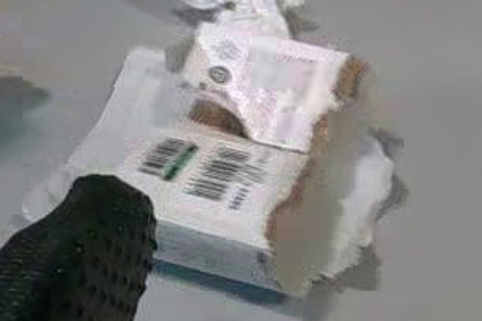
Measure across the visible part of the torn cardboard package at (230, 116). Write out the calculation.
Physical size ≈ 12.1 cm
Edge pixels: (116, 80), (392, 168)
Apparent size = √((392 − 116)² + (168 − 80)²) = 290 px
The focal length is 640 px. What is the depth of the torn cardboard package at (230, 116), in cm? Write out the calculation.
Depth = focal length × physical size / apparent size = 640 × 12.1 / 290 = 26.7 cm
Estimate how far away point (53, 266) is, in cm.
7.1
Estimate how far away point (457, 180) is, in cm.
26.5
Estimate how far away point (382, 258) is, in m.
0.227
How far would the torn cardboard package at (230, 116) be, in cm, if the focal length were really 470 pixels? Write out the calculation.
Depth = focal length × physical size / apparent size = 470 × 12.1 / 290 = 19.6 cm
